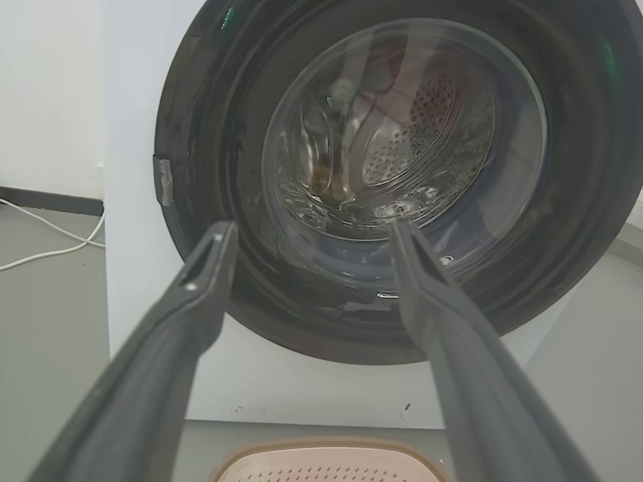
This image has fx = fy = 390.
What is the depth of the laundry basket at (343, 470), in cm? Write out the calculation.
True span ≈ 27.3 cm
Edges: (215, 470), (442, 470)
Apparent span = 442 - 215 = 227 px
Distance = focal length · true span / apparent span = 390 · 27.3 / 227 = 46.9 cm
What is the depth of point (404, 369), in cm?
58.9
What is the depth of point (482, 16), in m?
0.348
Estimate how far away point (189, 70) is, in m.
0.331
